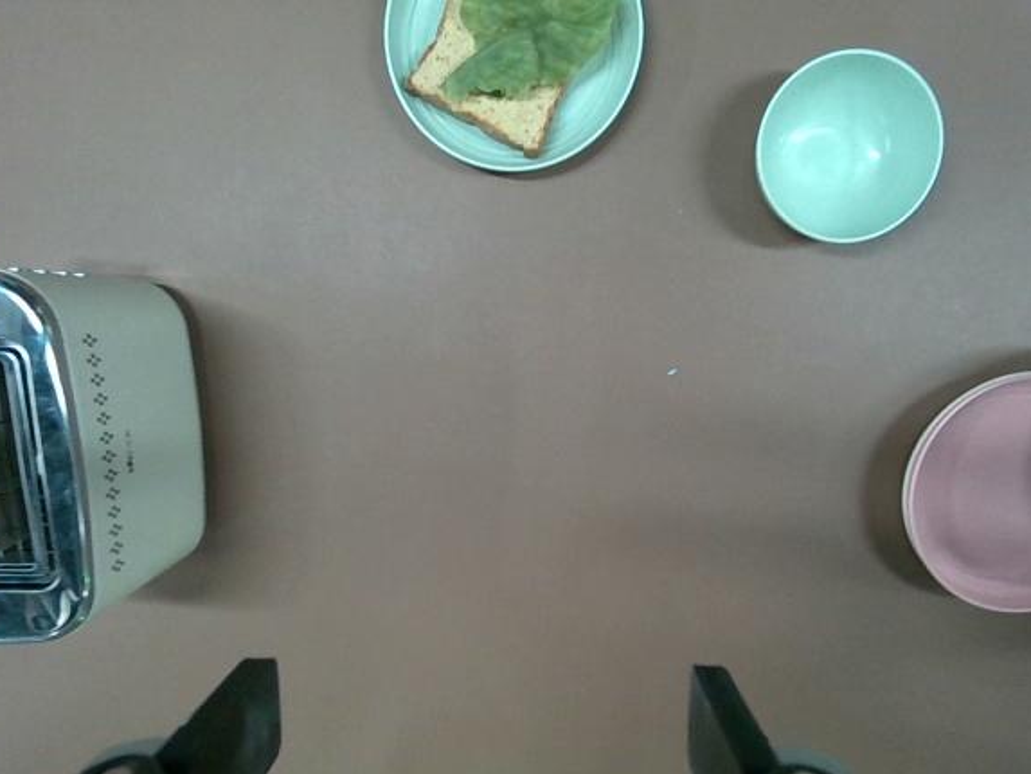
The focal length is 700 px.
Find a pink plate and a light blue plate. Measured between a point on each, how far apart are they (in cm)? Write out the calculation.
Pink plate: at (994, 531), depth ≈ 58.9 cm
Light blue plate: at (598, 94), depth ≈ 55.1 cm
Gap in the image plane ≈ 49.1 cm
Depth gap = 58.9 - 55.1 = 3.8 cm
Total distance = sqrt(gap in the image plane^2 + depth gap^2) = sqrt(49.1^2 + 3.8^2) = 49.2 cm
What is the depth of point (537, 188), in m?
0.574
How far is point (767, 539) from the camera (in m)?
0.617
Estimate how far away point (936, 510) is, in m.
0.585
